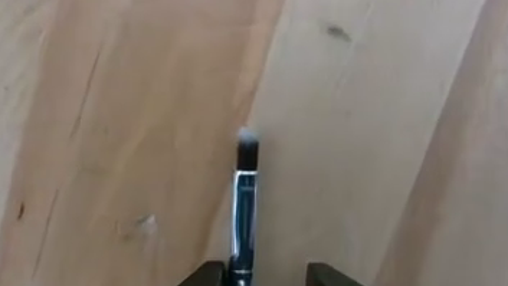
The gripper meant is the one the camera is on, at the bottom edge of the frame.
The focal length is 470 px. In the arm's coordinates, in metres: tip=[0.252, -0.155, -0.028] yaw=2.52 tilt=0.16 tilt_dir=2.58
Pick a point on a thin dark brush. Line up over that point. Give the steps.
Thin dark brush: at (242, 247)
Spot straight below the gripper: (265, 281)
Offset right in the picture: about -0.008 m
Offset up in the picture: about 0.013 m
Picture right, in the arm's axes = (cos(yaw), sin(yaw)) = (cos(2.52), sin(2.52)) = (-0.813, 0.582)
Picture up, in the arm's axes = (-sin(yaw), cos(yaw)) = (-0.582, -0.813)
Move = offset right * picture right + offset up * picture up = -0.008 * (-0.813, 0.582) + 0.013 * (-0.582, -0.813) = (-0.001, -0.015) m
Goal = tip + move = (0.252, -0.155) + (-0.001, -0.015) = (0.251, -0.170) m
Length of the move = sqrt((-0.001)^2 + (-0.015)^2) = 0.015 m
Already lined up (within 0.02 m)? 0.015 < 0.02, so yes
